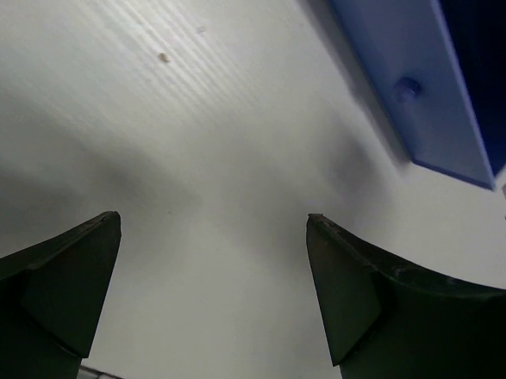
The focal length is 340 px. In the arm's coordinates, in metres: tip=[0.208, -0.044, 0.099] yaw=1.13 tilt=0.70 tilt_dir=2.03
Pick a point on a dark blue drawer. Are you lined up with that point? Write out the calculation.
Dark blue drawer: pixel (391, 15)
Where the gripper would land if it went straight down: (153, 164)
Error right in the picture ≈ 0.142 m
Error up in the picture ≈ 0.092 m
Picture right, in the arm's axes = (cos(yaw), sin(yaw)) = (cos(1.13), sin(1.13)) = (0.427, 0.904)
Picture up, in the arm's axes = (-sin(yaw), cos(yaw)) = (-0.904, 0.427)
Move = error right * picture right + error up * picture up = 0.142 * (0.427, 0.904) + 0.092 * (-0.904, 0.427) = (-0.023, 0.168) m
Target = tip + move = (0.208, -0.044) + (-0.023, 0.168) = (0.185, 0.124) m
Distance to move = sqrt((-0.023)^2 + 0.168^2) = 0.170 m
Lined up (within 0.02 m)? 0.170 >= 0.02, so no
